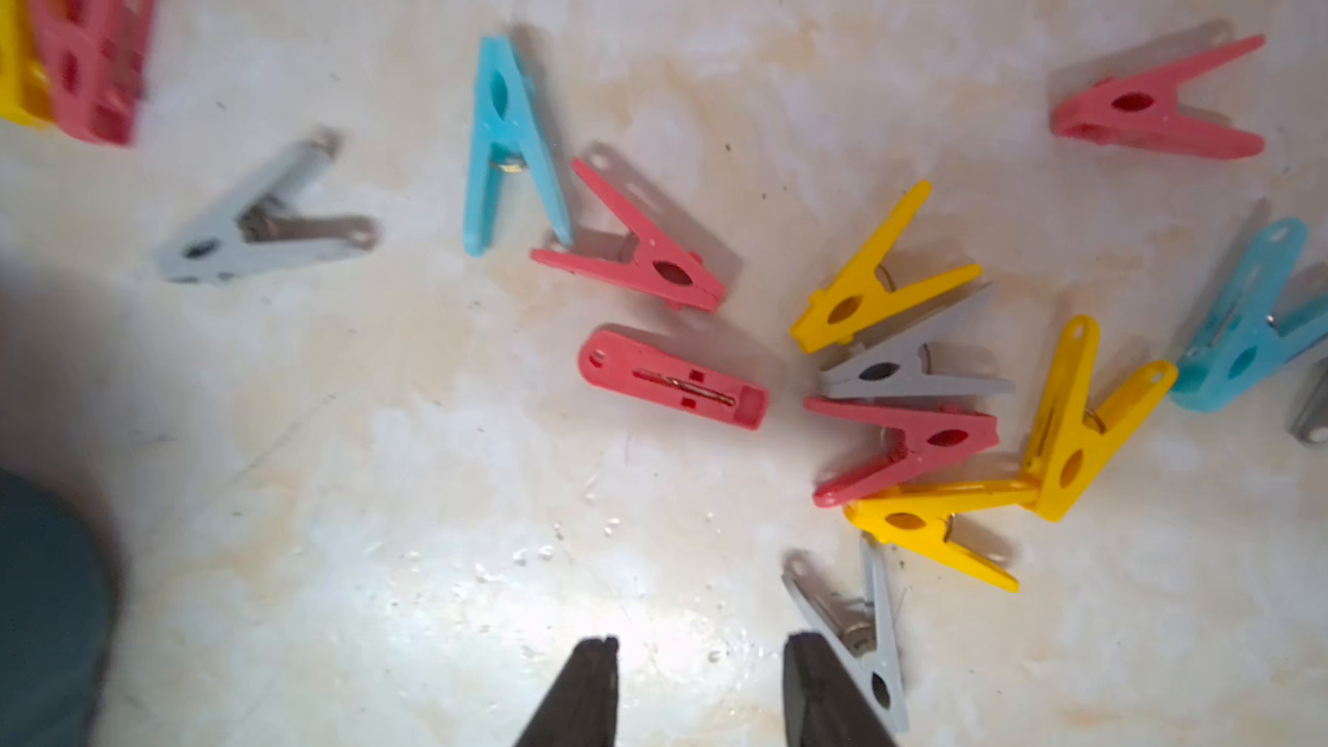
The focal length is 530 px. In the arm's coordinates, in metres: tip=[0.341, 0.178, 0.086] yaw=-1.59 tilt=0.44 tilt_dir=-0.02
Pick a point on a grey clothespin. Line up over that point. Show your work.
Grey clothespin: at (875, 648)
Spot straight below the gripper: (709, 544)
Error right in the picture ≈ 0.052 m
Error up in the picture ≈ -0.028 m
Picture right, in the arm's axes = (cos(yaw), sin(yaw)) = (cos(-1.59), sin(-1.59)) = (-0.019, -1.000)
Picture up, in the arm's axes = (-sin(yaw), cos(yaw)) = (1.000, -0.019)
Move = error right · picture right + error up · picture up = 0.052 · (-0.019, -1.000) + (-0.028) · (1.000, -0.019) = (-0.029, -0.051) m
Goal = tip + move = (0.341, 0.178) + (-0.029, -0.051) = (0.312, 0.127) m
Length of the move = √((-0.029)² + (-0.051)²) = 0.059 m
Lined up before moving (within 0.02 m)? 0.059 ≥ 0.02, so no
